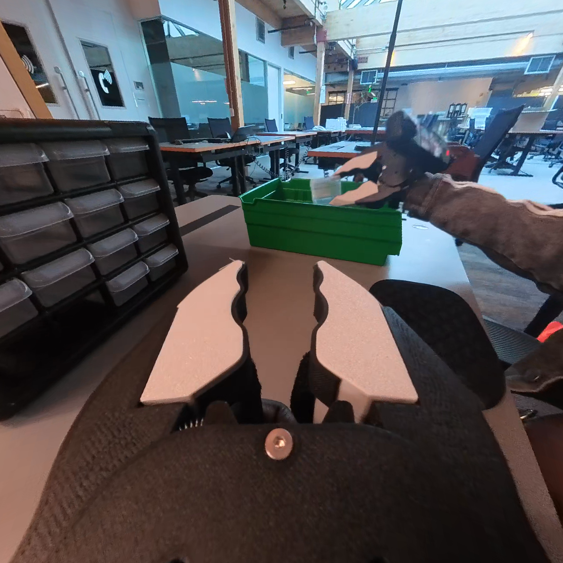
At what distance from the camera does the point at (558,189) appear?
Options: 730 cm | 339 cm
339 cm
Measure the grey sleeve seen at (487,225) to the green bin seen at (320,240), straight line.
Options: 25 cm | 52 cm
25 cm
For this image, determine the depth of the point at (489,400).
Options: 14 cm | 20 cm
20 cm
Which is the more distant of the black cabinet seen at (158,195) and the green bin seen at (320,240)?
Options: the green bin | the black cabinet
the green bin
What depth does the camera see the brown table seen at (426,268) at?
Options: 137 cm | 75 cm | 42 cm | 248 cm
42 cm
